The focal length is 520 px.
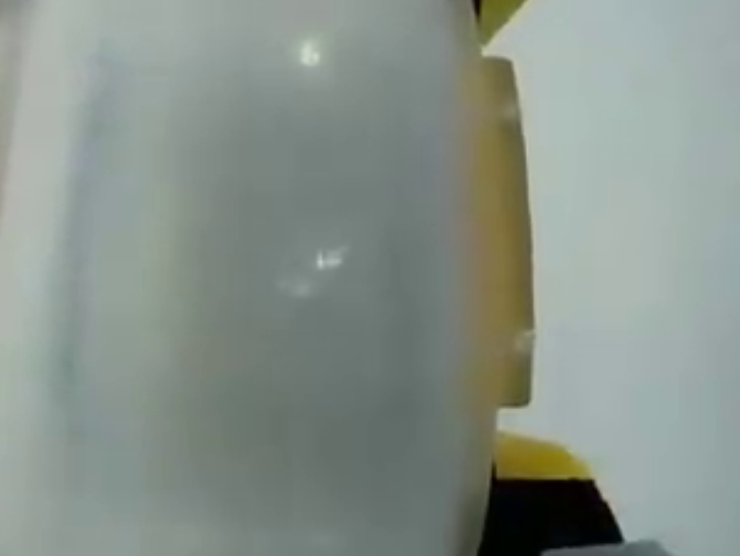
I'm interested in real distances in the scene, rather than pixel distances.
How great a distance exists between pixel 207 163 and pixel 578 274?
127 mm

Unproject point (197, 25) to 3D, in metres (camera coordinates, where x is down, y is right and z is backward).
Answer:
(-0.057, -0.037, -0.104)

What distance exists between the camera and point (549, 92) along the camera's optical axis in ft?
0.57

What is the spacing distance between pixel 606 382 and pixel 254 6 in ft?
0.52

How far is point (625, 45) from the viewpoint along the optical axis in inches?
7.11

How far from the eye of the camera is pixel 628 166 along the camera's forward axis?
0.17 metres

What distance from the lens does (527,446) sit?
108mm

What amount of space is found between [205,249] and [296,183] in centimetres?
2.3

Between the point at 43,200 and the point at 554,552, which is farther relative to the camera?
the point at 43,200

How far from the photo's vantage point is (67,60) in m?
0.10

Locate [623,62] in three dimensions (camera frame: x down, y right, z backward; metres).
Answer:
(-0.077, 0.108, -0.179)

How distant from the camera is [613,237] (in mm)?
171

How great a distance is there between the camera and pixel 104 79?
0.10 meters

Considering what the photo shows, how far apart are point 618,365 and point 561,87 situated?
9.8 centimetres

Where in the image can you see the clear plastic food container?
[220,274]

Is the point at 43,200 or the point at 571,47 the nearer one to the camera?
the point at 43,200

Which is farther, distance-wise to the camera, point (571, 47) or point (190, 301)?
point (571, 47)

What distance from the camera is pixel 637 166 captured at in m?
0.17
